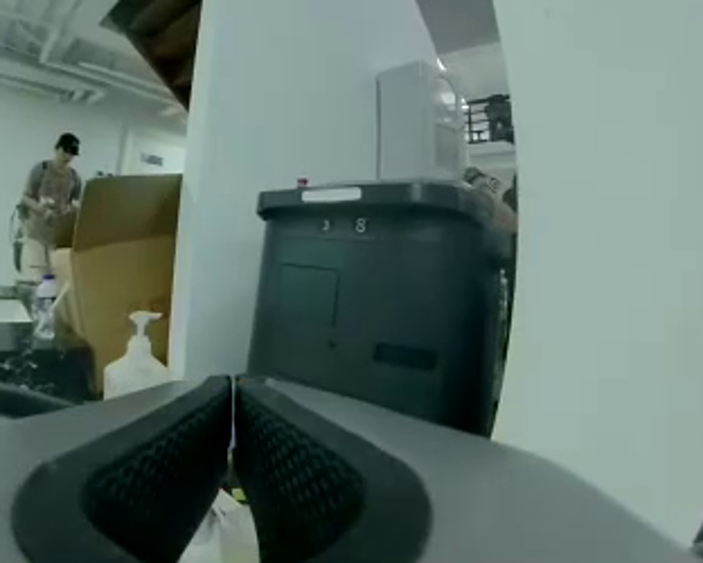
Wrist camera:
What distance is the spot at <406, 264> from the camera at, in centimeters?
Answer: 67.7
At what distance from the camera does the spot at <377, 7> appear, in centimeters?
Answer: 192.1
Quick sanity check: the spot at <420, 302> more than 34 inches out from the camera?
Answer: No.
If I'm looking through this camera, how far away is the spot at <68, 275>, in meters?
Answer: 0.810
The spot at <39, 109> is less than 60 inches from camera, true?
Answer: No.
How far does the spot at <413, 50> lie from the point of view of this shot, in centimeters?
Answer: 256.3
